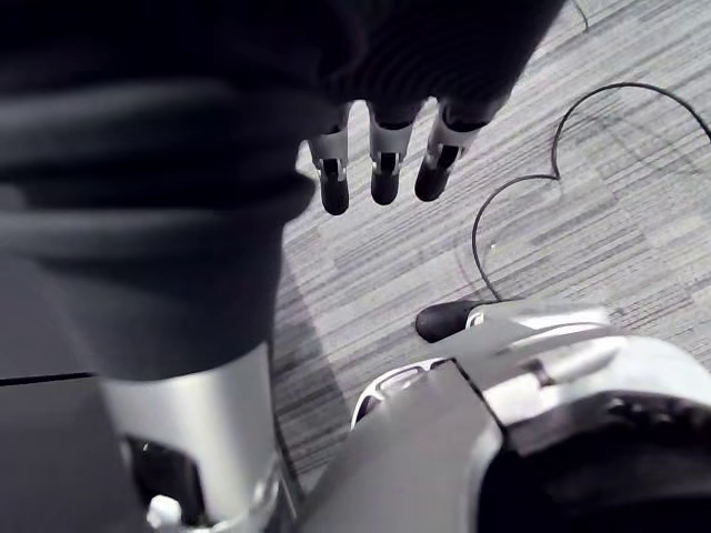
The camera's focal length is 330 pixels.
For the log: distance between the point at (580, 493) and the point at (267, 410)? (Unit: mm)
~84 mm.
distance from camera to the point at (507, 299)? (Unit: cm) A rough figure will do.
~59 cm.
